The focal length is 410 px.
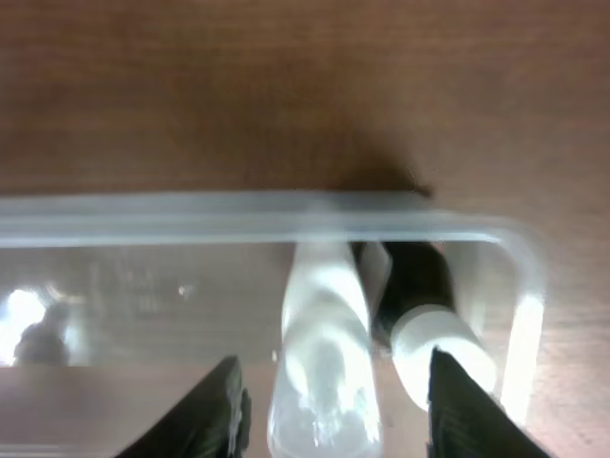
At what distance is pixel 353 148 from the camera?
0.228 metres

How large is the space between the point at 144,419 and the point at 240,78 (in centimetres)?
23.6

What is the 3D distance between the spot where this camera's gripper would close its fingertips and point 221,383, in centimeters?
2.6

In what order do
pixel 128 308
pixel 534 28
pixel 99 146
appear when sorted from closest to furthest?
pixel 534 28, pixel 99 146, pixel 128 308

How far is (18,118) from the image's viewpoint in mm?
230

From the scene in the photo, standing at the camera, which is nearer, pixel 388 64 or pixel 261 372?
pixel 388 64

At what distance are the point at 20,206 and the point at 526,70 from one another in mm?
294

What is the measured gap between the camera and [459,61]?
212mm

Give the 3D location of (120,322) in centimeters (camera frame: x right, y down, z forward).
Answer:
(-11.8, 6.0, 26.6)

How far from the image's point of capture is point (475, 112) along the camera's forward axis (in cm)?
21.9

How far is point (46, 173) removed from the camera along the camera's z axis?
23.9 cm

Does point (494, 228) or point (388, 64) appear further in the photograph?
point (494, 228)

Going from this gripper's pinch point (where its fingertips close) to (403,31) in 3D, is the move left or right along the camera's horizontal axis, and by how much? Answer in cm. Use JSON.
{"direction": "right", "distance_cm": 4.8}

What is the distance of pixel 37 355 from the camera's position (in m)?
0.276

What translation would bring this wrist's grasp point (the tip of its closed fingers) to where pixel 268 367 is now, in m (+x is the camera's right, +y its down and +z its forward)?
(-0.027, 0.056, 0.178)

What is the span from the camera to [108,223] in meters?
0.246

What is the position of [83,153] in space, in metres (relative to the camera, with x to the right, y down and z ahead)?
(-0.125, -0.042, 0.235)

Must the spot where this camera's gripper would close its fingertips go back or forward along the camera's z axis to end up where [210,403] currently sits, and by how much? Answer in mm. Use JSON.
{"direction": "back", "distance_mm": 24}

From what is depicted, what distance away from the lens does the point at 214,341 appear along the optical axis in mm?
268

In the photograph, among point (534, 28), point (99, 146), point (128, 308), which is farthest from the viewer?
point (128, 308)

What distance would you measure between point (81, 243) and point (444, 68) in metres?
0.230

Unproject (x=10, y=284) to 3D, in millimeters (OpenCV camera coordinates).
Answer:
(-183, 34, 261)

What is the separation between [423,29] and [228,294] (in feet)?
0.610

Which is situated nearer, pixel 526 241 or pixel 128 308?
pixel 526 241

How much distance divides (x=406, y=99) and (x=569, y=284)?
153 millimetres

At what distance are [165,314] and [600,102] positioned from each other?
0.280 meters

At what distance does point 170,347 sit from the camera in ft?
0.888
